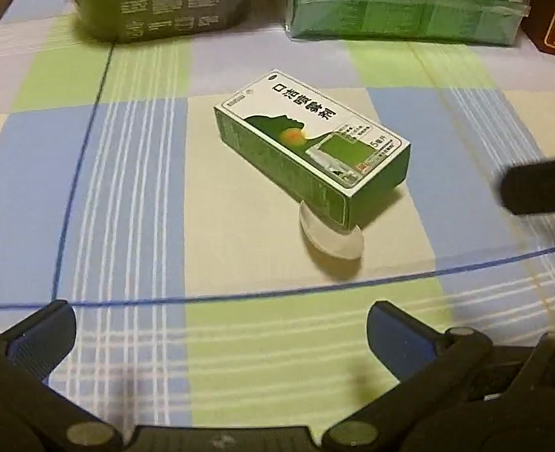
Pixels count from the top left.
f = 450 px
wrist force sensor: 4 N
Q1. How far into the scene is the checked tablecloth at 122,173, counting from the camera in cm? Roughly is fine.
A1. 28

Q2. Along the viewing direction, how far away is the spot at pixel 239,294 in cm? Roughly is fine.
A2. 23

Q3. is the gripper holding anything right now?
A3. No, the gripper is open and isn't holding anything.

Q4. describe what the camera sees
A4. A small carton with Chinese text sits on a checked cloth with a small pale curved object beside it, gripper fingers show at the bottom, and other packages are partly visible along the top edge.

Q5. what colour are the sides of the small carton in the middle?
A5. The sides of the carton are green.

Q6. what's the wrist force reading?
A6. The wrist force sensor reads 4 N.

